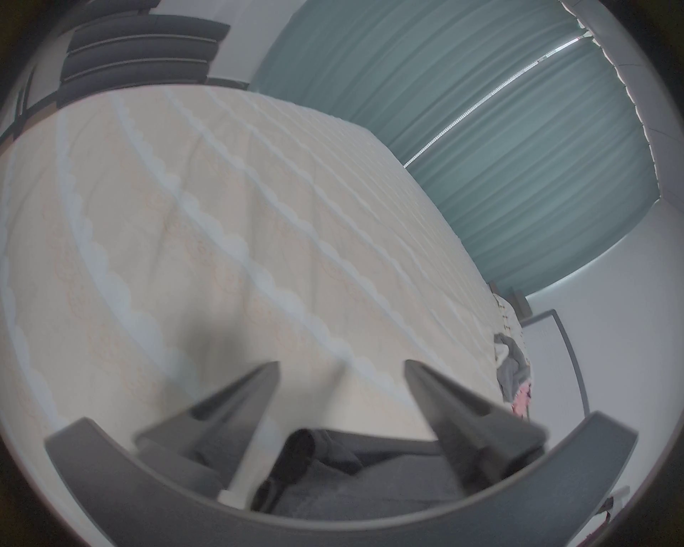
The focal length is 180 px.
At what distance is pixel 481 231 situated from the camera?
1263 millimetres

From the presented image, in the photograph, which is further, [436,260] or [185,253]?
[436,260]

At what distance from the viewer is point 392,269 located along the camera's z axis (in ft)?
0.83

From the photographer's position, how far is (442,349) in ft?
0.83

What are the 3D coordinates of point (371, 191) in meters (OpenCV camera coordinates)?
(0.060, -0.169, 0.355)

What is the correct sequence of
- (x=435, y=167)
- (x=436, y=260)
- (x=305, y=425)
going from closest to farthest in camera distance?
(x=305, y=425), (x=436, y=260), (x=435, y=167)

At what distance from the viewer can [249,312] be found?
0.354ft

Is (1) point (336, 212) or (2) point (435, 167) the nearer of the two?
(1) point (336, 212)

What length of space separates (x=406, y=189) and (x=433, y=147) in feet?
2.69

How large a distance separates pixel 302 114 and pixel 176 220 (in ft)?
1.48

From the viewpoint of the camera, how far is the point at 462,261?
0.72 meters

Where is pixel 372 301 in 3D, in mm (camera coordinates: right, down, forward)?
(33, 29, 192)

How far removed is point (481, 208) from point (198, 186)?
64.58 inches

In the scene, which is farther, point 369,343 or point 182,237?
point 369,343

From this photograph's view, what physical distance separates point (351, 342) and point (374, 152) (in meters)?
0.72

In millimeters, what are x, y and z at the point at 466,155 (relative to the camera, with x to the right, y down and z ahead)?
(877, -832, 1000)

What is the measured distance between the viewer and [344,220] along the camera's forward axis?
9.17 inches

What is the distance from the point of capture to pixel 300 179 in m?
0.22

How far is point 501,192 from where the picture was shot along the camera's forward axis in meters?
1.03

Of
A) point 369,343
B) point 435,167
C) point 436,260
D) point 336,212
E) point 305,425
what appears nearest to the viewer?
point 305,425

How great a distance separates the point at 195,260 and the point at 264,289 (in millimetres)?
49

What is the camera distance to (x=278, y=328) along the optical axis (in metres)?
0.12

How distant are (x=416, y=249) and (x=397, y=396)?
0.936 feet
